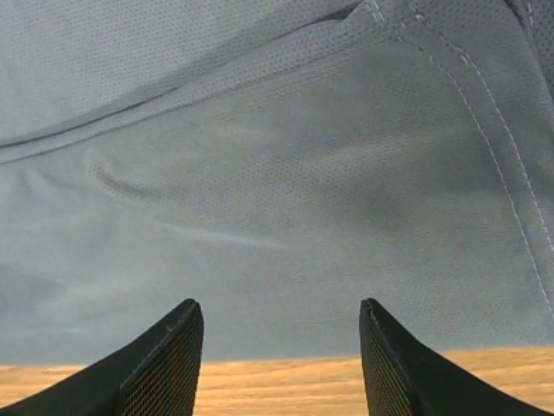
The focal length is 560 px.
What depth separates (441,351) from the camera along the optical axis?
20.9 centimetres

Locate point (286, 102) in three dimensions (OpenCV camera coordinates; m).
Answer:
(0.003, -0.032, 0.173)

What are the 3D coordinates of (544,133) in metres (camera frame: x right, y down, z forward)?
(0.074, -0.021, 0.151)

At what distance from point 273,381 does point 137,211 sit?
101 millimetres

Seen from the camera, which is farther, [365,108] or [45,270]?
[45,270]

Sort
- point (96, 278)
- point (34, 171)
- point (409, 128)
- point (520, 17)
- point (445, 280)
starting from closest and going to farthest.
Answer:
point (520, 17) < point (409, 128) < point (445, 280) < point (34, 171) < point (96, 278)

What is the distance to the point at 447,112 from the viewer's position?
15.7cm

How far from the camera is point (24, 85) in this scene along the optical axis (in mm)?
204

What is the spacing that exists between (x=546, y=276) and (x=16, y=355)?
282 millimetres

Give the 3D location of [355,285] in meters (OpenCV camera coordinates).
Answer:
(0.029, 0.029, 0.204)

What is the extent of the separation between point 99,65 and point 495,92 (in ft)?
0.411

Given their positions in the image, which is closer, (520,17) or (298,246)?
(520,17)

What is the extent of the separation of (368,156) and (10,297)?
0.207 m

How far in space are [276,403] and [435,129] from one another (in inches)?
6.38

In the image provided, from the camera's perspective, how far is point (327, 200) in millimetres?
187

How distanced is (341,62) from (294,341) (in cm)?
12.2

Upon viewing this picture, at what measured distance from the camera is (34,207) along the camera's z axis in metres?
0.236

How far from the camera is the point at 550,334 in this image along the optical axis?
0.181m

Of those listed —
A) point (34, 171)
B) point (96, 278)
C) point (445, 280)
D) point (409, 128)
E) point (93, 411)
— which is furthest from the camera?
point (96, 278)

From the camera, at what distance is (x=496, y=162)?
0.160 m

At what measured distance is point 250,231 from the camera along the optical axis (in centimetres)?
20.7

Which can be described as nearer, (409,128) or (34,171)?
(409,128)

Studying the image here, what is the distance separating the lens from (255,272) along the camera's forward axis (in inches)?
8.54
